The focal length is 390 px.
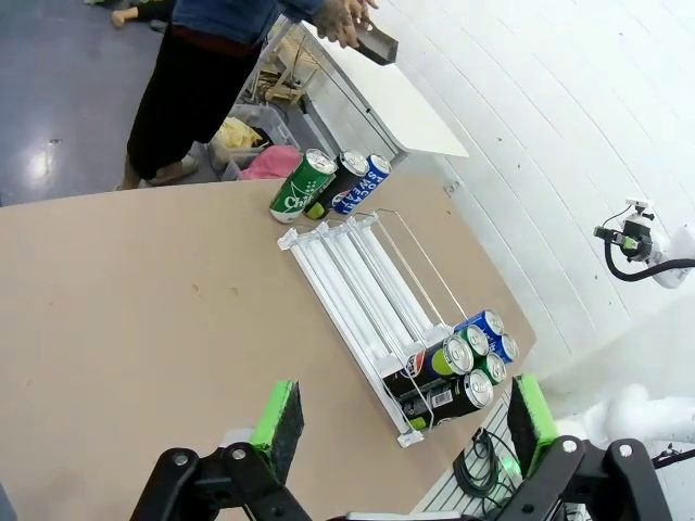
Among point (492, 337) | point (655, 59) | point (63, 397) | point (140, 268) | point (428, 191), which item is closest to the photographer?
point (63, 397)

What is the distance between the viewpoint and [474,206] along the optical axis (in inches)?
81.56

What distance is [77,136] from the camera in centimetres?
144.5

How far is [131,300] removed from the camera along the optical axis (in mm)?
422

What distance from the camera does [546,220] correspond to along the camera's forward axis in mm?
1825

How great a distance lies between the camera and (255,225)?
0.610 m

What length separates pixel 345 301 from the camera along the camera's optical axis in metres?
0.634

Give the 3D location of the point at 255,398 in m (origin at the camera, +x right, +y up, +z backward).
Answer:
(-0.112, -0.165, -0.459)

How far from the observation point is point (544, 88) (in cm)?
169.6

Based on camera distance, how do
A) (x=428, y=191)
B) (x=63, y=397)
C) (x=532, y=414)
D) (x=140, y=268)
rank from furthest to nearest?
1. (x=428, y=191)
2. (x=140, y=268)
3. (x=63, y=397)
4. (x=532, y=414)

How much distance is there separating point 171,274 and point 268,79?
2.322 metres

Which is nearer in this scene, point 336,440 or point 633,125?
point 336,440

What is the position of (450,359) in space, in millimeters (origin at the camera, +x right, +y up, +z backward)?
(136, -124, -494)

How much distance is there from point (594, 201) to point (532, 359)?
36.23 inches

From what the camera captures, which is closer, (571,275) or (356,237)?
(356,237)

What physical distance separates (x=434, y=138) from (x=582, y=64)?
992mm

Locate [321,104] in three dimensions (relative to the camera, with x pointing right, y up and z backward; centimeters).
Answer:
(-17.0, 111.6, -259.0)

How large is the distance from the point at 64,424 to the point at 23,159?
152.8 cm

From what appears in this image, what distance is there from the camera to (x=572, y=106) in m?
1.627

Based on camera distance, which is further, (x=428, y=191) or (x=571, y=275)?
(x=571, y=275)

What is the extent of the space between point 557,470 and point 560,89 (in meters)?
2.093

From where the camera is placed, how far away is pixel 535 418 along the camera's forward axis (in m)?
0.100

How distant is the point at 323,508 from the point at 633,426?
712mm
